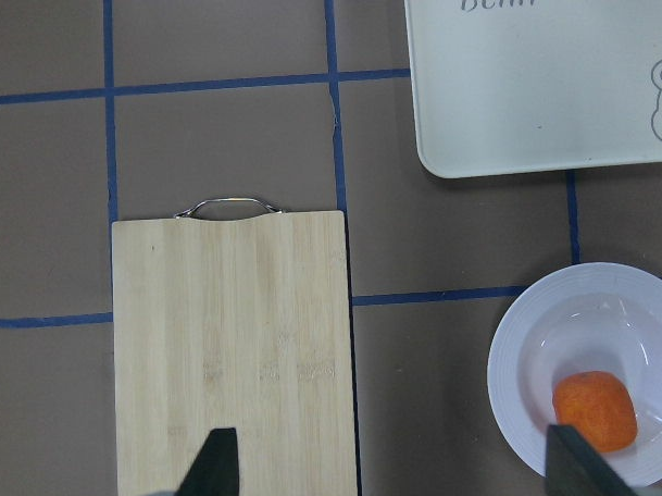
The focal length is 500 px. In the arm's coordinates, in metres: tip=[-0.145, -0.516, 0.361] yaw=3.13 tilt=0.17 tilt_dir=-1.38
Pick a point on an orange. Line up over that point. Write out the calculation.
Orange: pixel (592, 401)
Where the gripper would land: (371, 337)
Offset right in the picture ≈ 0.204 m
Offset up in the picture ≈ -0.060 m
Picture right, in the arm's axes = (cos(yaw), sin(yaw)) = (cos(3.13), sin(3.13)) = (-1.000, 0.012)
Picture up, in the arm's axes = (-sin(yaw), cos(yaw)) = (-0.012, -1.000)
Move = offset right · picture right + offset up · picture up = 0.204 · (-1.000, 0.012) + (-0.060) · (-0.012, -1.000) = (-0.203, 0.062) m
New position = tip + move = (-0.145, -0.516) + (-0.203, 0.062) = (-0.348, -0.454) m
Length of the move = √((-0.203)² + 0.062²) = 0.212 m
Lined up before moving (within 0.02 m)? 0.212 ≥ 0.02, so no
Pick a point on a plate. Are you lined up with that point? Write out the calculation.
Plate: pixel (612, 318)
Where the gripper would land: (371, 337)
Offset right in the picture ≈ 0.247 m
Offset up in the picture ≈ 0.015 m
Picture right, in the arm's axes = (cos(yaw), sin(yaw)) = (cos(3.13), sin(3.13)) = (-1.000, 0.012)
Picture up, in the arm's axes = (-sin(yaw), cos(yaw)) = (-0.012, -1.000)
Move = offset right · picture right + offset up · picture up = 0.247 · (-1.000, 0.012) + 0.015 · (-0.012, -1.000) = (-0.247, -0.012) m
New position = tip + move = (-0.145, -0.516) + (-0.247, -0.012) = (-0.392, -0.528) m
Length of the move = √((-0.247)² + (-0.012)²) = 0.247 m
Lined up (within 0.02 m)? 0.247 ≥ 0.02, so no
